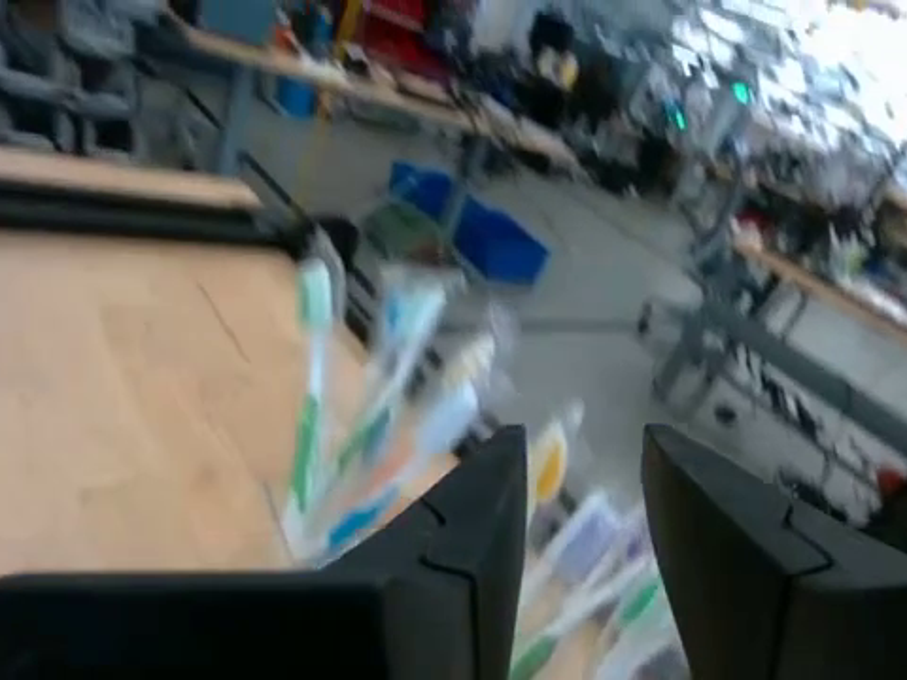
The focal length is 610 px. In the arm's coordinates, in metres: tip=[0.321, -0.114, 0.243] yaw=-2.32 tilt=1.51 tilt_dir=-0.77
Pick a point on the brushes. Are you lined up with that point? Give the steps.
Brushes: at (390, 416)
Going straight down, the gripper lands: below the image
Gap right in the image: about -0.038 m
Gap up in the image: about 0.158 m
Image right, in the arm's axes = (cos(yaw), sin(yaw)) = (cos(-2.32), sin(-2.32)) = (-0.681, -0.732)
Image up, in the arm's axes = (-sin(yaw), cos(yaw)) = (0.732, -0.681)
Move = gap right * image right + gap up * image up = -0.038 * (-0.681, -0.732) + 0.158 * (0.732, -0.681) = (0.142, -0.080) m
Goal = tip + move = (0.321, -0.114) + (0.142, -0.080) = (0.463, -0.194) m
Distance to move = sqrt(0.142^2 + (-0.080)^2) = 0.163 m
Lined up (within 0.02 m)? 0.163 >= 0.02, so no
